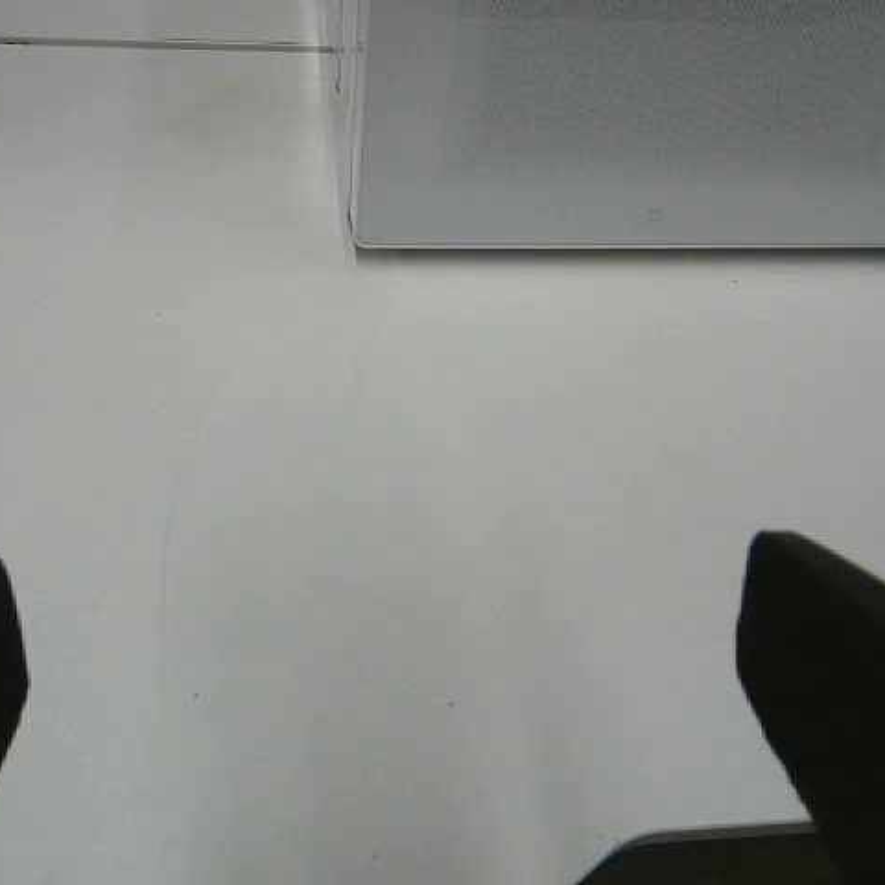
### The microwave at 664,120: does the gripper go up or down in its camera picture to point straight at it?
up

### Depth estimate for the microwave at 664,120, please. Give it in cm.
49.1

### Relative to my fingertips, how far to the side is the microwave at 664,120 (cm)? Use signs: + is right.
15.7

